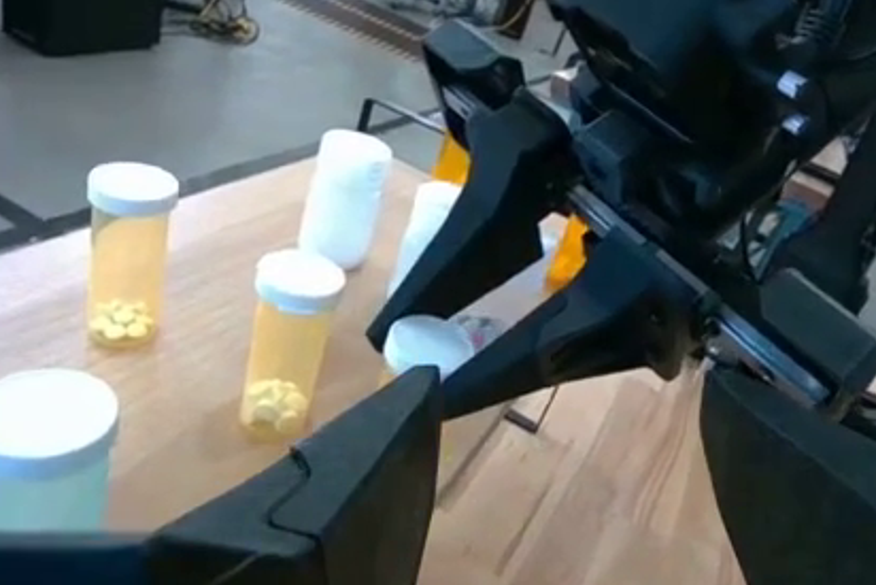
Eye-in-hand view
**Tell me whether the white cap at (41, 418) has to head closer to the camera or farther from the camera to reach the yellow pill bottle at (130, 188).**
farther

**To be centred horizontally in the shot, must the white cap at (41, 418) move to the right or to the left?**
right

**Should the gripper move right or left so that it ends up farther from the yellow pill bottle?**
right

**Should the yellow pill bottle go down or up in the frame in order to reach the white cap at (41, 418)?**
down

